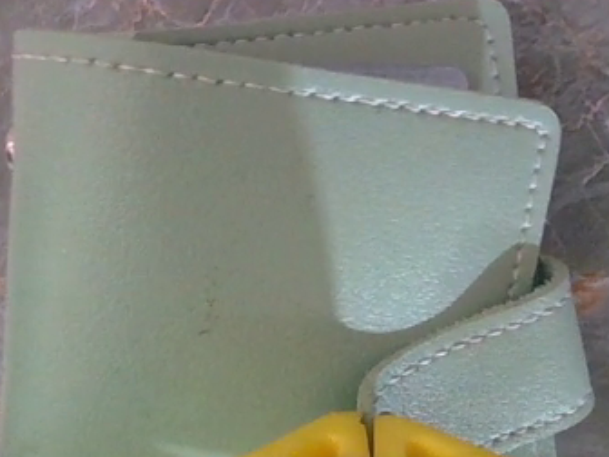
Q: What is the depth value of pixel [167, 379], in metres?
A: Around 0.098 m.
Q: Would you say pixel [189, 452] or pixel [160, 0] is farther from the camera?
A: The more distant is pixel [160, 0].
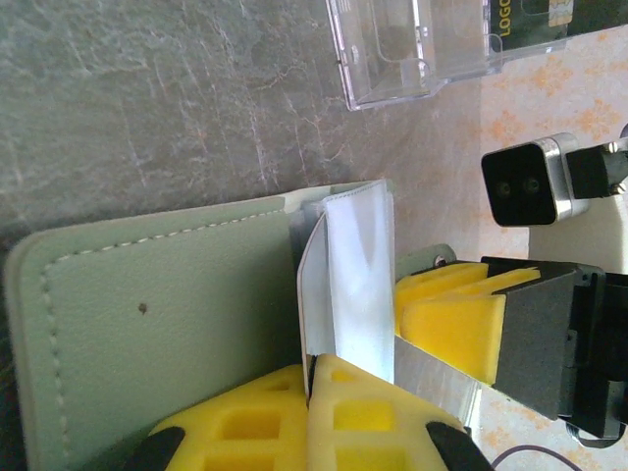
Q: What is the depth value of pixel [147, 414], in metres?
A: Around 0.065 m.
Q: Would you say pixel [558, 210] or pixel [235, 295] is farther from the camera?
A: The more distant is pixel [558, 210].
